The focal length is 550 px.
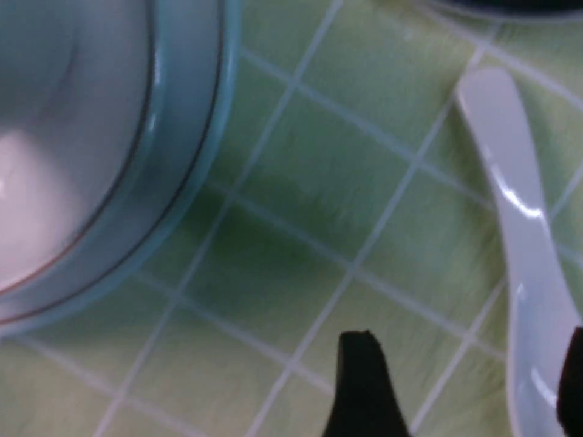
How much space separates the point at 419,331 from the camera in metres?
0.194

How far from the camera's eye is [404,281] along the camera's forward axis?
19.2 cm

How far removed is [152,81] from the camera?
175 mm

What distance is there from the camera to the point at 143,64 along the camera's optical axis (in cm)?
17.5

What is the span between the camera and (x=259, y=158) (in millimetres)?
187

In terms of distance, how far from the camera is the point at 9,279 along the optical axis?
0.178 meters

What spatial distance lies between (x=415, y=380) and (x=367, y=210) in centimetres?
6.3

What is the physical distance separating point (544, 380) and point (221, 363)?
111 mm

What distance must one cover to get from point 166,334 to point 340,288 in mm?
64

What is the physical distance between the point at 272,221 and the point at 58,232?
0.234 ft

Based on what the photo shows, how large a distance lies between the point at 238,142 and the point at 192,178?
0.065 feet

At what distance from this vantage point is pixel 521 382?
191 mm

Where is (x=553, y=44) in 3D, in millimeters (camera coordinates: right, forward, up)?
(84, 182, 56)

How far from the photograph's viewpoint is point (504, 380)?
19.6 cm

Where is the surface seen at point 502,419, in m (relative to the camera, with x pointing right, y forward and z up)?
(0.075, 0.198, -0.071)

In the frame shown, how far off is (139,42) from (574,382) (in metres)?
0.150

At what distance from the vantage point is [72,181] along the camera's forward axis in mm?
181

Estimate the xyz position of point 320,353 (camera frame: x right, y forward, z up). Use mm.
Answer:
(10, 195, -48)

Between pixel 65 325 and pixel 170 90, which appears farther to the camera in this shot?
pixel 65 325
